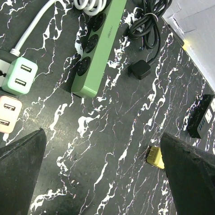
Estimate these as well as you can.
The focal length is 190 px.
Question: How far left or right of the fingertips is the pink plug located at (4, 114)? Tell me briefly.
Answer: Just about 0.109 metres left.

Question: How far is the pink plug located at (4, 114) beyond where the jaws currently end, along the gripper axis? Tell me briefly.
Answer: 0.051 metres.

